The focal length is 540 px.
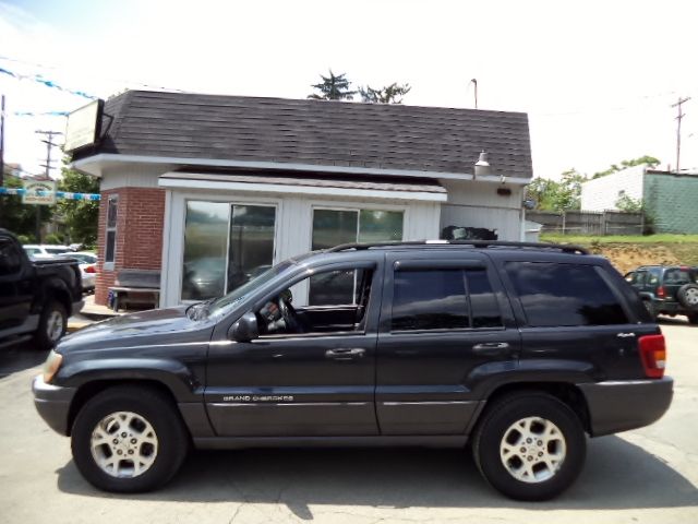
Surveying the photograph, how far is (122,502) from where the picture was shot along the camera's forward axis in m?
3.63

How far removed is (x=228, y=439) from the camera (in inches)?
148

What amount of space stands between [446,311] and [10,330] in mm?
6353

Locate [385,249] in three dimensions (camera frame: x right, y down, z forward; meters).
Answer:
(0.28, -0.10, 4.19)

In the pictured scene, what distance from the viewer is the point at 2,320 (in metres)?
7.22

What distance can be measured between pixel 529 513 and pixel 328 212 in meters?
8.14

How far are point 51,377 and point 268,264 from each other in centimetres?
738

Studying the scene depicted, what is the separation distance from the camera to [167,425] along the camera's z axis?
146 inches

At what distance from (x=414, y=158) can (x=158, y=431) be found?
9.34 metres

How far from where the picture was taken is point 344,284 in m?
9.22

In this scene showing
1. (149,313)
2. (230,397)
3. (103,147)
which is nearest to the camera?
(230,397)

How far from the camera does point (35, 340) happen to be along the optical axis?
26.9 feet

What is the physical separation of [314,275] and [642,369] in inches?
96.4

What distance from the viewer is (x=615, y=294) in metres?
4.04

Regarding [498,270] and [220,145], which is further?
[220,145]

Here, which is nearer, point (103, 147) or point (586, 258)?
point (586, 258)

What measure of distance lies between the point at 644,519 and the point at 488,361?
1414 mm

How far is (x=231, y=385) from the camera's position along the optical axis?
3.73 meters

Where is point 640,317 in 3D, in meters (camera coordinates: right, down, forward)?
(2.14, 0.40, 3.99)

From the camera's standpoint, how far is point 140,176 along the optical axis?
39.8ft

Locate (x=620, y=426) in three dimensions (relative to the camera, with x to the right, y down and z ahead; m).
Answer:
(1.94, 1.18, 3.90)

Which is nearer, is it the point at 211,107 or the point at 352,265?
the point at 352,265

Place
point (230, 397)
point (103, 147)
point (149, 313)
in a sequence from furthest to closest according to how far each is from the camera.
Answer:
point (103, 147), point (149, 313), point (230, 397)
